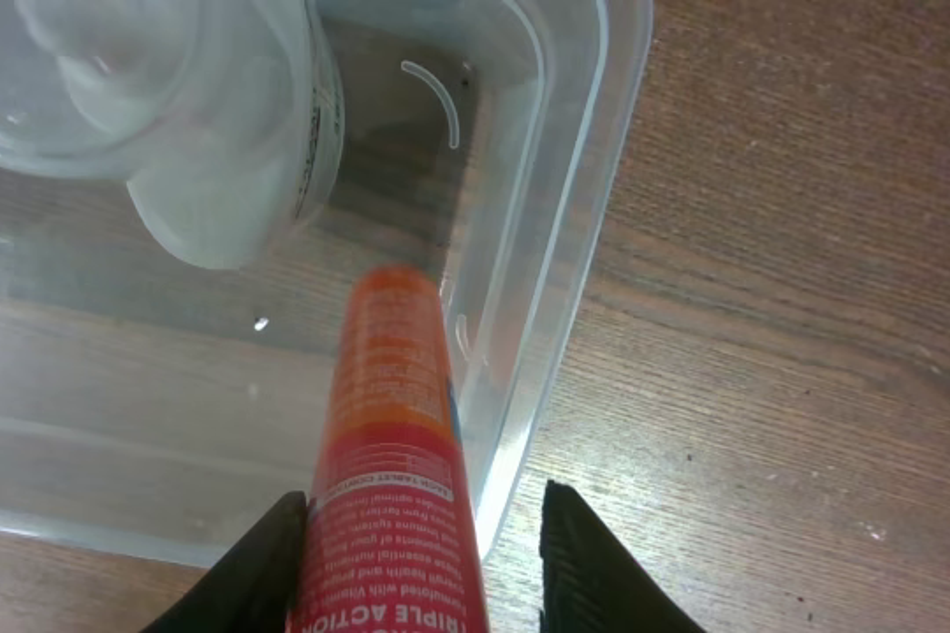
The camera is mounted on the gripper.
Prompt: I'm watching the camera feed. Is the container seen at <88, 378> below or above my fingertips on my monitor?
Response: In the image, the container seen at <88, 378> is above the fingertips.

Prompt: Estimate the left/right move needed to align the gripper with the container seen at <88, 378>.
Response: Close to 12.0 centimetres to the left.

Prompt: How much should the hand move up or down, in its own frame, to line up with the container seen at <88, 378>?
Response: Go 4.1 centimetres down.

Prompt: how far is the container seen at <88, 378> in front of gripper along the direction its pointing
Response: The container seen at <88, 378> is 11.4 centimetres ahead.

